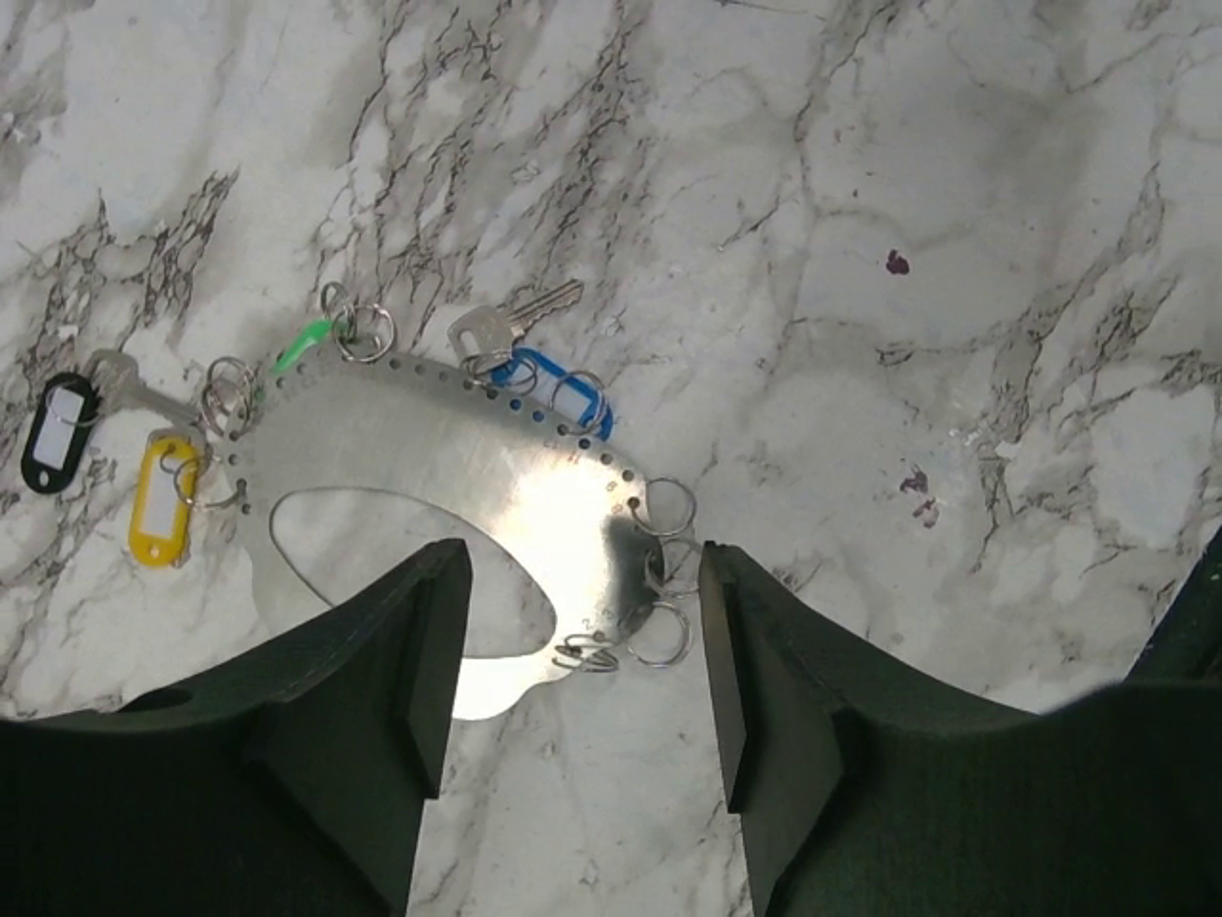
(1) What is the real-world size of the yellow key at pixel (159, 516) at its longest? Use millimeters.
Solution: 52
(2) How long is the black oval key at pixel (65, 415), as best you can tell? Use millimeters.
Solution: 49
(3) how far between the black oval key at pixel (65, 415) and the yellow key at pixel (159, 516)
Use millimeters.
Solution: 55
